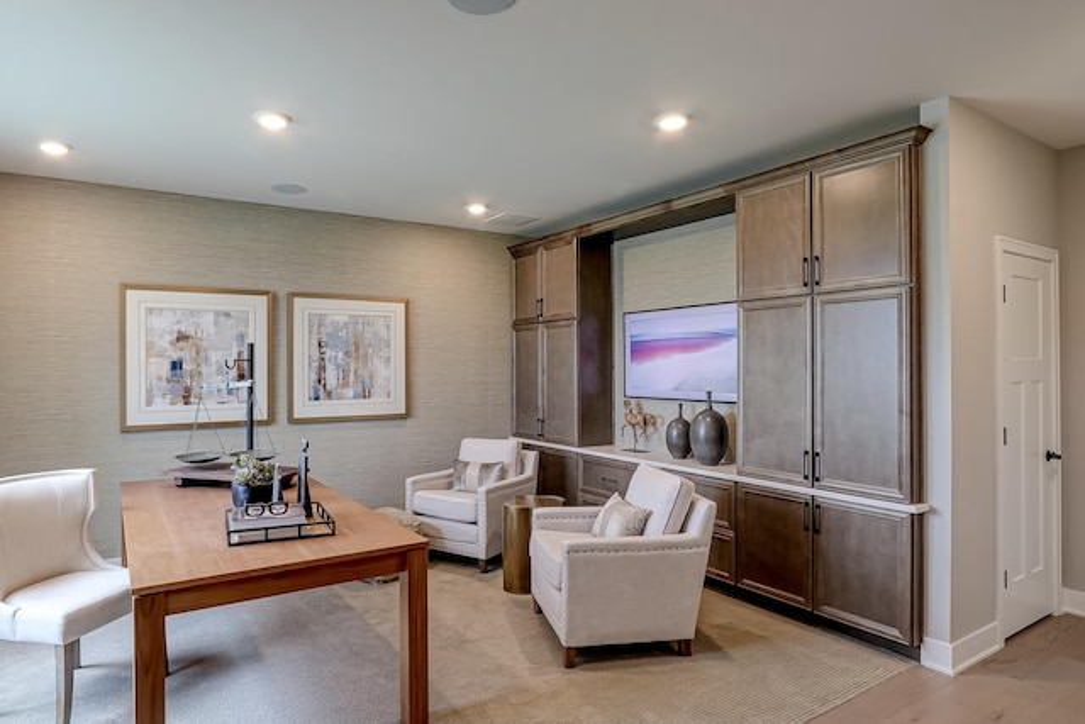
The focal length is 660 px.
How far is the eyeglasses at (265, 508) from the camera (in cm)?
257.8
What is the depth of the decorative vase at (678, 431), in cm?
445.7
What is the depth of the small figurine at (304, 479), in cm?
274.2
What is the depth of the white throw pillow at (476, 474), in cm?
493.0
